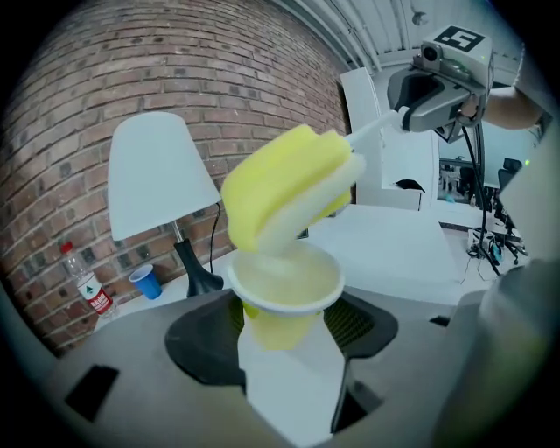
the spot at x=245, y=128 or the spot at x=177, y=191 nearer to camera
the spot at x=177, y=191

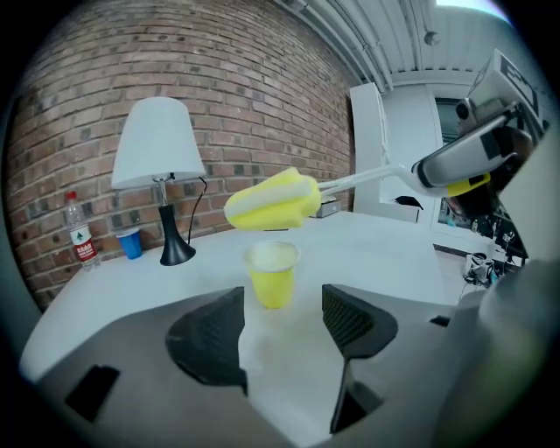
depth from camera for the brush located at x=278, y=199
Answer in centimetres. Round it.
10 cm

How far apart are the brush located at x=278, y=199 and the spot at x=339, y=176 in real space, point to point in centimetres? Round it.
115 cm

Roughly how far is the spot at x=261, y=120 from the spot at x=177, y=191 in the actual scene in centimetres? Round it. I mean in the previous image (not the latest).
49 cm

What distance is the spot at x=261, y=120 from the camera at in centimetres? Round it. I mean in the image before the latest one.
46 cm

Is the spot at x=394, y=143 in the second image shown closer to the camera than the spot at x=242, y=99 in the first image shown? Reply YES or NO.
NO

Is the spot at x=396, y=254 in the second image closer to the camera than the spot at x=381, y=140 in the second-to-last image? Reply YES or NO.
YES

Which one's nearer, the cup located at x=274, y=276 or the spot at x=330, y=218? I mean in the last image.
the cup located at x=274, y=276

